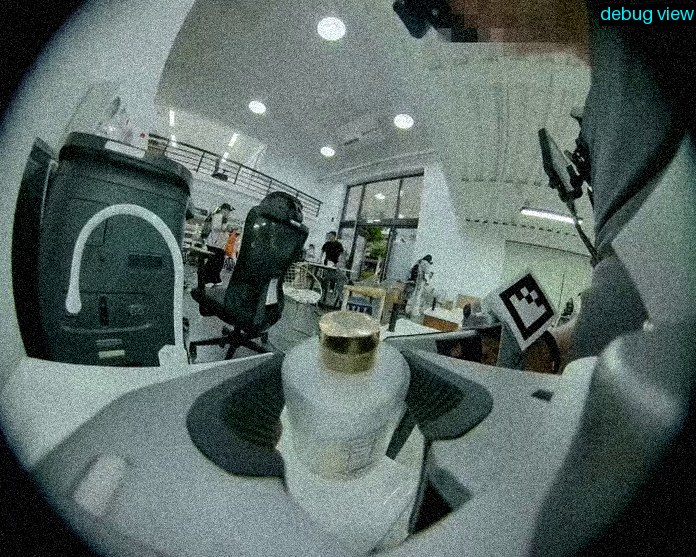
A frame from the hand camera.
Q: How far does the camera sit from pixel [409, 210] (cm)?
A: about 504 centimeters
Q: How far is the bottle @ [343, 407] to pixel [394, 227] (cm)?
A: about 577 centimeters
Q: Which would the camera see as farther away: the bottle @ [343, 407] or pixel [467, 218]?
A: pixel [467, 218]
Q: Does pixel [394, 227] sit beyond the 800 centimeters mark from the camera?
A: no
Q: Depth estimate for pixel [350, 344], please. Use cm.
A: about 6 centimeters
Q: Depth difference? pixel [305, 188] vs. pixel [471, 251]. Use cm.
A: about 242 centimeters
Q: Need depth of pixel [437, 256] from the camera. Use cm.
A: about 425 centimeters
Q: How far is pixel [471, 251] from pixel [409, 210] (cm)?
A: about 236 centimeters
